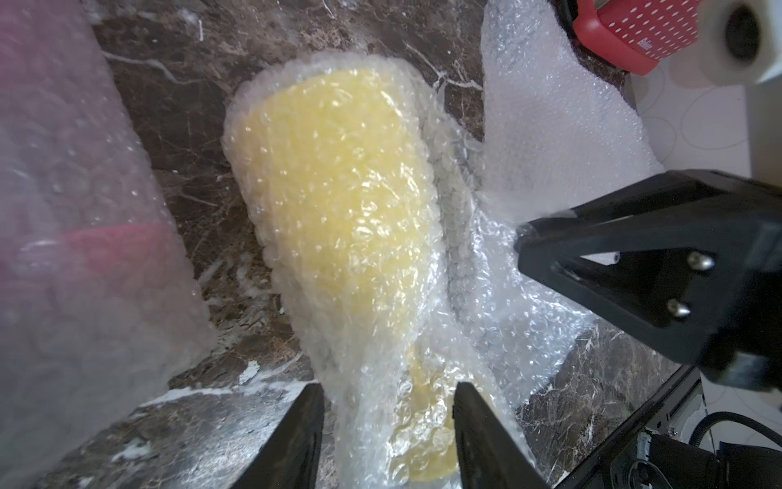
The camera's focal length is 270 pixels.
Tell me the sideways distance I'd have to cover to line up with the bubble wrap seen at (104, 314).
Left 3.1 in
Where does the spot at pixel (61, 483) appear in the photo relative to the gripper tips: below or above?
Below
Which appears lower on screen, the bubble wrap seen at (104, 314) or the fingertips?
The fingertips
